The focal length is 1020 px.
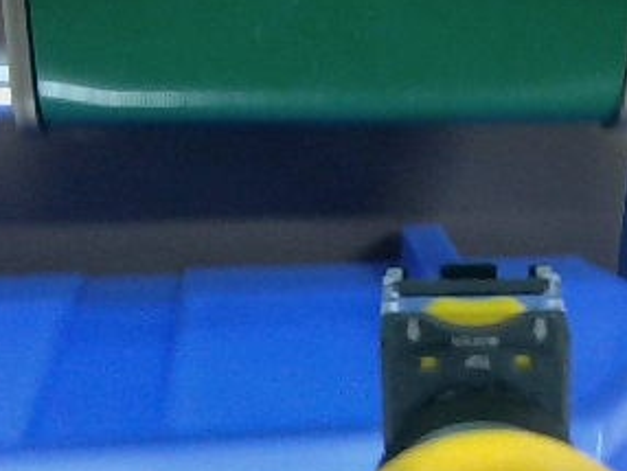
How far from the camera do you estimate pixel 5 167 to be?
32.8 centimetres

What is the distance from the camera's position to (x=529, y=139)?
1.107ft

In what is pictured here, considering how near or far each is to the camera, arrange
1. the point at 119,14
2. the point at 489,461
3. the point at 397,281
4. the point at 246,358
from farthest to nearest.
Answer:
the point at 246,358 → the point at 119,14 → the point at 397,281 → the point at 489,461

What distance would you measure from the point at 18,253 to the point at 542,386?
0.215m

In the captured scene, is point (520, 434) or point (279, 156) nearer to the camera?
point (520, 434)

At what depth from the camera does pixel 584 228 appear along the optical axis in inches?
13.77

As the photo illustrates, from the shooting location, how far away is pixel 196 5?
24.7cm

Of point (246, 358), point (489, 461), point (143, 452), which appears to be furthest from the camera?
point (246, 358)

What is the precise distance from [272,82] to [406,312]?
99mm

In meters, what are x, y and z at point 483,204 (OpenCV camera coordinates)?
(0.058, -0.010, 0.344)

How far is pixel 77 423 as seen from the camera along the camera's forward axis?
23.7 centimetres

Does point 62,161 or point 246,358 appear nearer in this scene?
point 246,358

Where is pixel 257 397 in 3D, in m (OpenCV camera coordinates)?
(-0.013, 0.039, 0.247)

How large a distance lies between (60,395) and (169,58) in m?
0.086

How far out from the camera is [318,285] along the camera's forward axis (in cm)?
32.5

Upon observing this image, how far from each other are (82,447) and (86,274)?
0.136m

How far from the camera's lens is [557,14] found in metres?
0.253

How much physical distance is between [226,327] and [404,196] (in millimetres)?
83

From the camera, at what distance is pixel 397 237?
34.6 cm

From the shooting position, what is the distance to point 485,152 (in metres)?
0.338

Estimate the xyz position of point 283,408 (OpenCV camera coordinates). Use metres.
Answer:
(-0.007, 0.040, 0.241)

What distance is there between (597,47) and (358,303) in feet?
0.344
